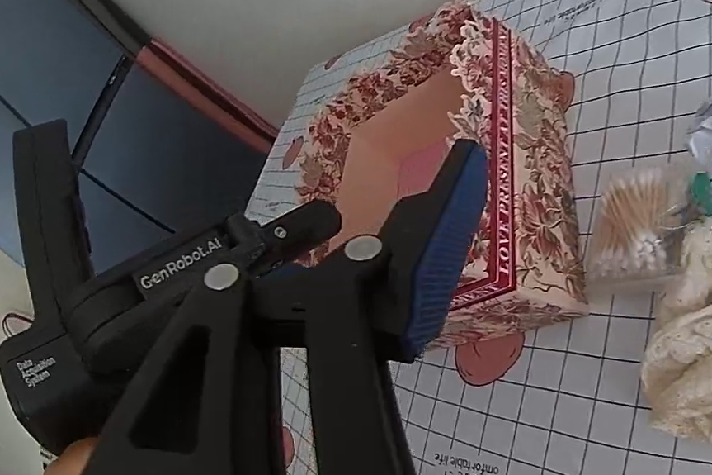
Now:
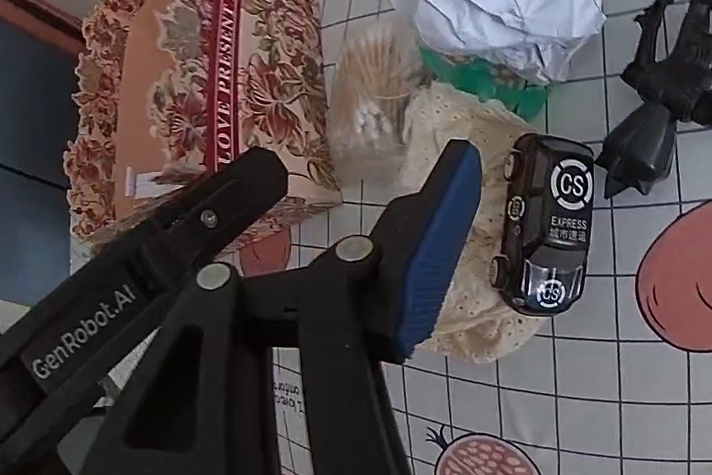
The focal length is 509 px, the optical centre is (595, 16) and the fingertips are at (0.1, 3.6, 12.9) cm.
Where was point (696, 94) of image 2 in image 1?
out of view
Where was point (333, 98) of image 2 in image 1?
[596, 226]
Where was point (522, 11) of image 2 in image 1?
out of view
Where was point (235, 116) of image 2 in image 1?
[513, 234]
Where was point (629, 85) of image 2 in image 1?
out of view
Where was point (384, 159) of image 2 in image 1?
[651, 279]
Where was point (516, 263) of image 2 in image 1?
out of view
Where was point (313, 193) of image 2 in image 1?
[567, 304]
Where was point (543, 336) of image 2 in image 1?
out of view
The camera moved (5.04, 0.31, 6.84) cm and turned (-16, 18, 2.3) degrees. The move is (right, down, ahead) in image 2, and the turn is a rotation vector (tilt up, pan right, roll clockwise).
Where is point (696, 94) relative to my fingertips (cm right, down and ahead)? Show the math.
Same point in image 1: out of view, so can't triangulate
Depth: about 18.9 cm
Right of the camera = (x - centre x) * depth / focal length = (696 - 595) * 18.9 / 509 = 3.8 cm
Down from the camera = (y - centre y) * depth / focal length = (94 - 16) * 18.9 / 509 = 2.9 cm
From the fingertips = (right, down, depth) - fingertips = (3.8, 2.9, 18.9) - (0.1, 3.6, 12.9) = (3.7, -0.7, 6.0) cm
Would the fingertips close on that exact spot? no
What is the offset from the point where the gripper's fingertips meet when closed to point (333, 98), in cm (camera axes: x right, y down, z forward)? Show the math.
Same point in image 1: (596, 226)
Lens distortion: too large to triangulate
Depth: about 25.2 cm
Right of the camera: about -14.5 cm
Down from the camera: about 4.6 cm
From the fingertips = (right, down, depth) - fingertips = (-14.5, 4.6, 25.2) - (0.1, 3.6, 12.9) = (-14.6, 1.0, 12.3) cm
Would the fingertips close on that exact spot? no
